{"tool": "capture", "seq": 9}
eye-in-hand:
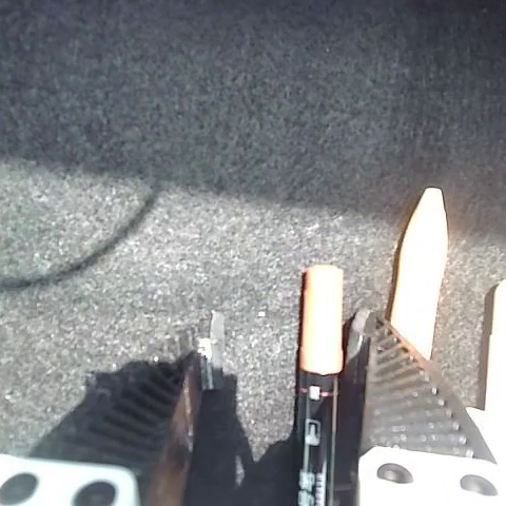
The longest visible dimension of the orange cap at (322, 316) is 2.8 cm.
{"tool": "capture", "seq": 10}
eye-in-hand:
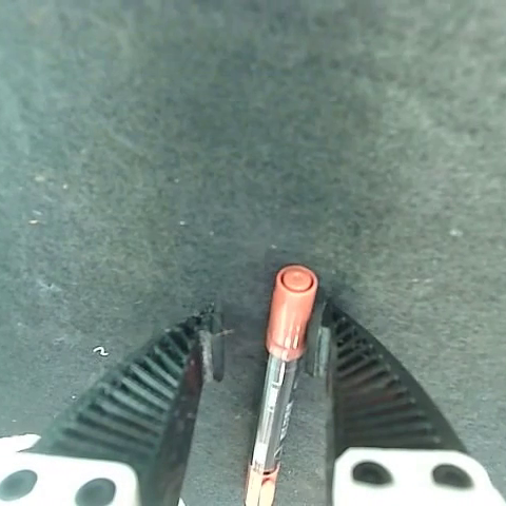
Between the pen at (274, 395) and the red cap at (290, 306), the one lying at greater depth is the pen.
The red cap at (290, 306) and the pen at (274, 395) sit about 3.8 cm from each other.
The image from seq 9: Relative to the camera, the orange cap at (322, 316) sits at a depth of 11.6 cm.
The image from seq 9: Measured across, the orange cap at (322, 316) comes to 1.0 cm.
